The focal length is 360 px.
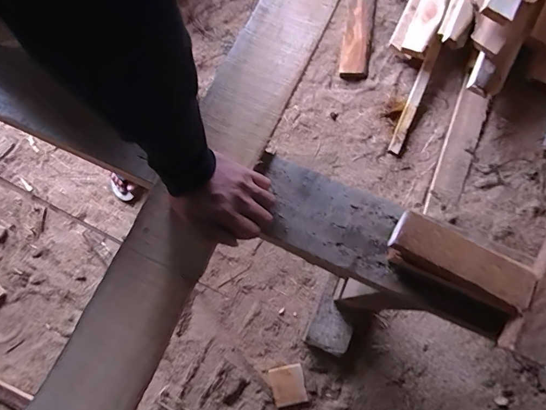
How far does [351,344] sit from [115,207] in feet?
2.887

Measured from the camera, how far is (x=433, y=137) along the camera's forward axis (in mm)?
1262

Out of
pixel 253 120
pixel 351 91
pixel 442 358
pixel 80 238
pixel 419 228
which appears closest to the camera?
pixel 419 228

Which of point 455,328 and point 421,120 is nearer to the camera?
point 455,328

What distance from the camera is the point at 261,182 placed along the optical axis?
45.6 cm

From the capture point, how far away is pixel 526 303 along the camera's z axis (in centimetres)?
36.4

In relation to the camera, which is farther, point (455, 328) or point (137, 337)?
point (455, 328)

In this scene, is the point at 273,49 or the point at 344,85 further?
the point at 344,85

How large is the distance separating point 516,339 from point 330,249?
20.5 cm

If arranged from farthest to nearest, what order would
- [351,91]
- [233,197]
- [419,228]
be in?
[351,91]
[233,197]
[419,228]

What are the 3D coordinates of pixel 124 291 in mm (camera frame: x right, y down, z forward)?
(-179, 104, 433)

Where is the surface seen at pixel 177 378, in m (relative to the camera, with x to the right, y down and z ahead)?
(-0.286, 0.520, 1.084)

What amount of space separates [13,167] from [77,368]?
43.74 inches

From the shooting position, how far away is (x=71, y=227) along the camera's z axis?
1.197 metres

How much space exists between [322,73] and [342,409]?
1.112m

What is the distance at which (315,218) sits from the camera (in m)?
0.467

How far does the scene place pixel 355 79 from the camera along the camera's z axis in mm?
1324

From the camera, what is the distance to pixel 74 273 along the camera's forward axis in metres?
1.170

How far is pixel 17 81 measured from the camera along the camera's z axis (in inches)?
19.97

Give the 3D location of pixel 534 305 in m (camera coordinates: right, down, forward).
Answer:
(0.258, 0.099, 0.366)

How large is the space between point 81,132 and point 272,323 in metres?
0.821

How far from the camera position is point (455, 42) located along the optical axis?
124.2 centimetres

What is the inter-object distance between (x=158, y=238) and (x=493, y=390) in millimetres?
1067
